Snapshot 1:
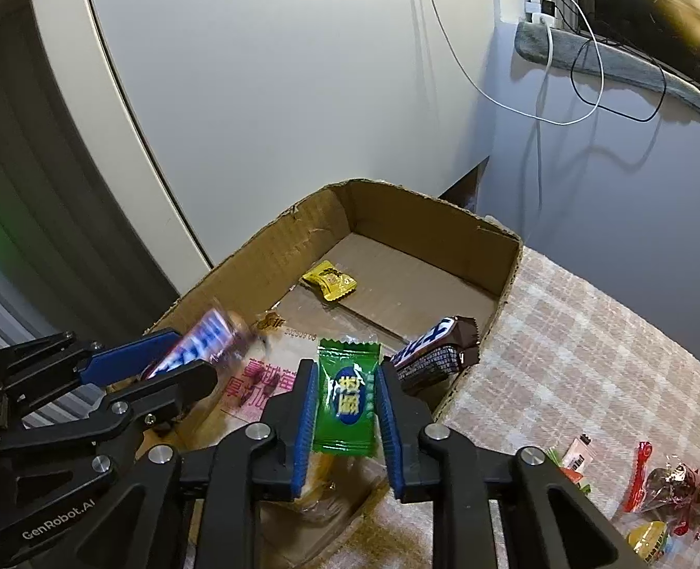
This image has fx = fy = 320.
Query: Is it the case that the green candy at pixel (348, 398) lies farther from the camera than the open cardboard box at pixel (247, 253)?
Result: No
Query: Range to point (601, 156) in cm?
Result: 43.3
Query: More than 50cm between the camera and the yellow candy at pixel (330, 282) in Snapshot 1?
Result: No
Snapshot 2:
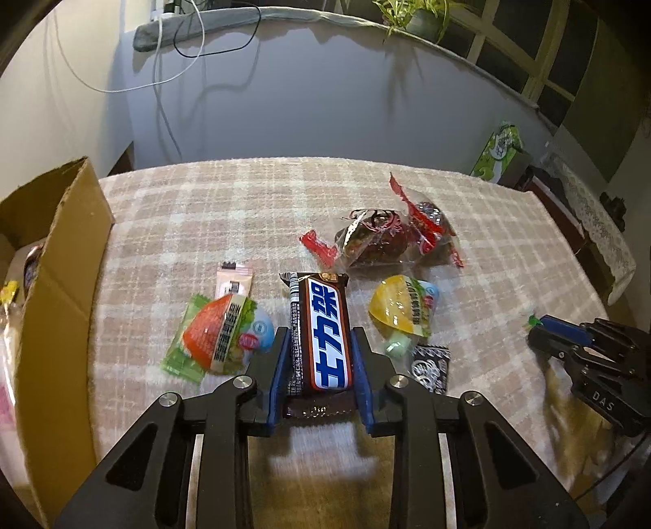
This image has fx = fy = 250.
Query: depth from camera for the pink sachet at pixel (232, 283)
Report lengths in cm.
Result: 13.7
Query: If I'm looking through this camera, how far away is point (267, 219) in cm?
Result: 17.9
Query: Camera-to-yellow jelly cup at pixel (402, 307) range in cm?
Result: 13.5
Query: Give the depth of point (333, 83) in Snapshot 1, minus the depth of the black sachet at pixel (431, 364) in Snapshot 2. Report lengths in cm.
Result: 15.4
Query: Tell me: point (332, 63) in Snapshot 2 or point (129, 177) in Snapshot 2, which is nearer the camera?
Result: point (129, 177) in Snapshot 2
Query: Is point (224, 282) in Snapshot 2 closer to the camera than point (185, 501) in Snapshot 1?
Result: No
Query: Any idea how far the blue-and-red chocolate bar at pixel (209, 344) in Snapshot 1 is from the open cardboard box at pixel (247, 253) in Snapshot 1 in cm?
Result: 10.3
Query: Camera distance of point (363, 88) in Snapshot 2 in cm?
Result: 51.2
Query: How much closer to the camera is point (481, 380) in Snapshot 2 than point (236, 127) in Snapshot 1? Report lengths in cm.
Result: 10.5
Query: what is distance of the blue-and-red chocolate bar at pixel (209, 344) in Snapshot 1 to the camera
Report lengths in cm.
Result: 14.1
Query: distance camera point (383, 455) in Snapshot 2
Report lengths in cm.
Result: 9.9
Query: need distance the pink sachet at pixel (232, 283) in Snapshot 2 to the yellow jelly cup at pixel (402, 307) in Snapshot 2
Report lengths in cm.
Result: 9.7
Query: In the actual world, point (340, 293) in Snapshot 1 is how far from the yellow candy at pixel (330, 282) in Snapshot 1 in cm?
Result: 1.2
